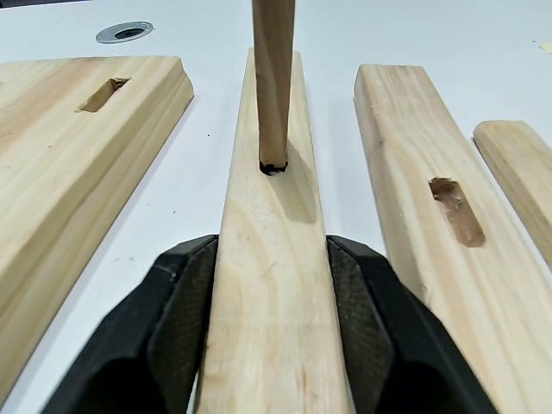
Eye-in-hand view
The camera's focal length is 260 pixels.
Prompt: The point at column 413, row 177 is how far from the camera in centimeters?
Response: 9.8 cm

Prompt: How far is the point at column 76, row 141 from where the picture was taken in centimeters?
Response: 11.5 cm

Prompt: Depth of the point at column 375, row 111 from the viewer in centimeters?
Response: 12.6 cm

